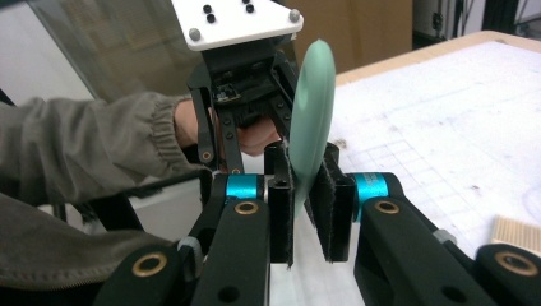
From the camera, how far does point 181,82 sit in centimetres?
226.6

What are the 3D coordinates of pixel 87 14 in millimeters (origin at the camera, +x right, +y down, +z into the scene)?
(-1272, -955, 1908)

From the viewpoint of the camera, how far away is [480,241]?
0.216 metres

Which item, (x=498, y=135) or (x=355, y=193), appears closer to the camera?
(x=355, y=193)

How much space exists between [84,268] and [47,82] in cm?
219.3

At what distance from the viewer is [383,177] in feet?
0.279

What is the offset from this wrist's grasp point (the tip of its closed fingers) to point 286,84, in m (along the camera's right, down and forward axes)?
(0.003, -0.056, 0.091)

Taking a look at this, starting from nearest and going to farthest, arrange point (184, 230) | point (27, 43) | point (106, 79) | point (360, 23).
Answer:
point (184, 230) < point (360, 23) < point (27, 43) < point (106, 79)

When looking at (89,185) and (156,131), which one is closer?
(156,131)

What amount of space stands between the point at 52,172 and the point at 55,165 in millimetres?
10

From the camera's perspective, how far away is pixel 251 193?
3.27 inches

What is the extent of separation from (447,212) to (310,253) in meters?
0.127

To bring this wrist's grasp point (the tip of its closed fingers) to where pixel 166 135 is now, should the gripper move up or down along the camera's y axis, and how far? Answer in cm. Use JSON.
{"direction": "up", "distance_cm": 2.5}

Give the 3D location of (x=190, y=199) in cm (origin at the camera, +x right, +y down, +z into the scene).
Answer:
(-41.4, 24.6, 143.5)

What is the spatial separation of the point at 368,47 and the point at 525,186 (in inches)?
67.81

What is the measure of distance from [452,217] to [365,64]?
1.774 m

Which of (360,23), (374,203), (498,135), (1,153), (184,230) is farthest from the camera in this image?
(360,23)

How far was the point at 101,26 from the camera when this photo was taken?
1.956 meters

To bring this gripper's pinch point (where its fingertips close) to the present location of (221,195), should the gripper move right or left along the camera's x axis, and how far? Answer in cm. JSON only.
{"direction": "left", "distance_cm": 2.4}

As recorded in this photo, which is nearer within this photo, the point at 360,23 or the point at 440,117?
the point at 440,117

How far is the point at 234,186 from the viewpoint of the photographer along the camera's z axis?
0.085 meters

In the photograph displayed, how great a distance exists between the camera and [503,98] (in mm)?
351

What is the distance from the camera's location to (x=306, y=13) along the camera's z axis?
164.7 centimetres

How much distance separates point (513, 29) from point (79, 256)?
153.7cm

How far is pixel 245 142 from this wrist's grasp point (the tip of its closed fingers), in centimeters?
13.8

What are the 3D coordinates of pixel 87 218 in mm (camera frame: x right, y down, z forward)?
(-951, 345, 1428)

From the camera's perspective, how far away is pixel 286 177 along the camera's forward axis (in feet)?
0.279
